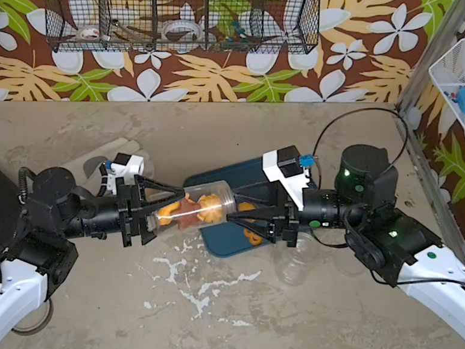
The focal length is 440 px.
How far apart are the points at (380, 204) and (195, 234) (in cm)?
47.9
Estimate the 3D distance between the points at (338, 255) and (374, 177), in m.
0.469
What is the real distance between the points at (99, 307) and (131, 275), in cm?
9.1
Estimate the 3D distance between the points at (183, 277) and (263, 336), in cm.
19.2
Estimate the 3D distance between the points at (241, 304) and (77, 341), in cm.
32.9
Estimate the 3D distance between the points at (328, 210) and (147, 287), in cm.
45.1
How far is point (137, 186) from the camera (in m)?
0.650
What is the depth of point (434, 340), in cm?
84.7
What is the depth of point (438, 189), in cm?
112.9
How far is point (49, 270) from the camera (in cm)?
58.0
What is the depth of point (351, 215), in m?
0.589
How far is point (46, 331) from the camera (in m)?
0.855
